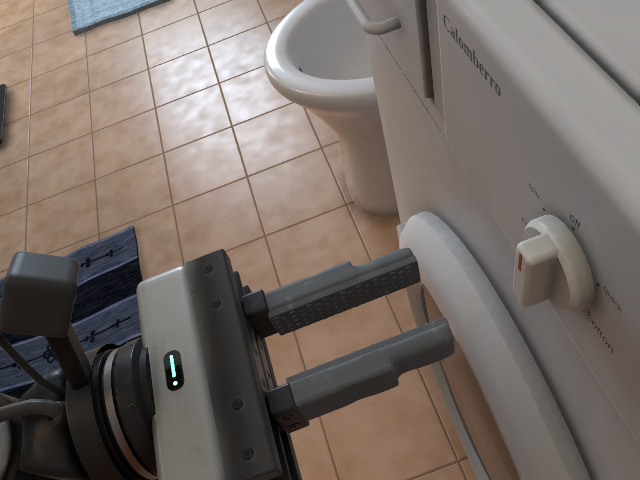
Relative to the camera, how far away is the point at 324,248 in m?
1.260

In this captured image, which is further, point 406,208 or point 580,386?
point 406,208

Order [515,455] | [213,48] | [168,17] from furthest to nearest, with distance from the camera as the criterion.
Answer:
[168,17], [213,48], [515,455]

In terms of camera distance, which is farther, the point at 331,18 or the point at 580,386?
the point at 331,18

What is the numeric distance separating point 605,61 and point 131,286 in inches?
48.01

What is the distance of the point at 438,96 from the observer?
385 mm

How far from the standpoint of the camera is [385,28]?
0.388 meters

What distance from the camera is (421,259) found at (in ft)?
1.654

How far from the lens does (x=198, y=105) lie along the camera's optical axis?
64.58 inches

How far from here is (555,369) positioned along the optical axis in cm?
35.5

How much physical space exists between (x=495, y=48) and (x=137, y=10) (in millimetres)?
2011

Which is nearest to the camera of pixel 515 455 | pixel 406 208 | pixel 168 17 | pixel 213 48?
pixel 515 455

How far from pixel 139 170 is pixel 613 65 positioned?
56.91 inches

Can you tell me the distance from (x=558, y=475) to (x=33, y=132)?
1.785 meters

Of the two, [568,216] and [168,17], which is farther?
[168,17]

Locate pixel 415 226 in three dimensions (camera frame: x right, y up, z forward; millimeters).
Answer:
(89, 13, 534)

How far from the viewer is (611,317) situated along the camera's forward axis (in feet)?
0.797

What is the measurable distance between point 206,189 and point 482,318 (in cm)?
112.5

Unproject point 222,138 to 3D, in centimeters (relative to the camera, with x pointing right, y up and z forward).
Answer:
(-26.1, 27.2, 153.8)

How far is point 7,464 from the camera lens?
241 mm

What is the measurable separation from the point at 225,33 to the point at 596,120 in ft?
5.752

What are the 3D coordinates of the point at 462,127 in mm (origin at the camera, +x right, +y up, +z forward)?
(86, 68, 345)

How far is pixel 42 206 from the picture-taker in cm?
154.7
